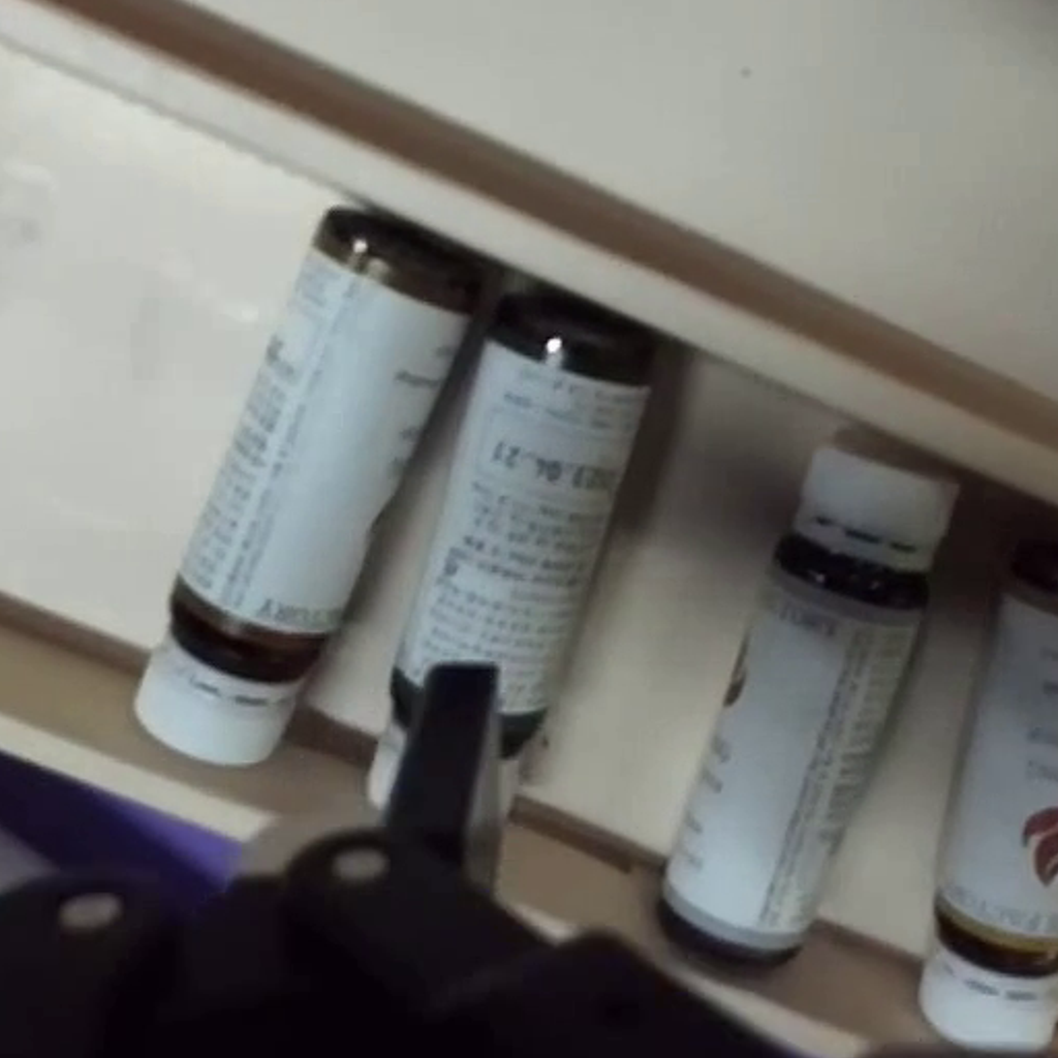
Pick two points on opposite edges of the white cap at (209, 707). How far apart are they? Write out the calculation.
Physical size ≈ 2.1 cm
Opposite edges: (139, 686), (283, 730)
Size in the image = √((283 − 139)² + (730 − 686)²) = 151 px
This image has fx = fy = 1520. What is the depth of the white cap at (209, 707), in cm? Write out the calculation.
Distance from the camera = focal length × physical size / size in the image = 1520 × 2.1 / 151 = 21.1 cm
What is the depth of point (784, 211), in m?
0.220
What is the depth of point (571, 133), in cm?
21.5
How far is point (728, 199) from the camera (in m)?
0.219
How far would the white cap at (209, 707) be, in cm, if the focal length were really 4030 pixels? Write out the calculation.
Distance from the camera = focal length × physical size / size in the image = 4030 × 2.1 / 151 = 56.0 cm
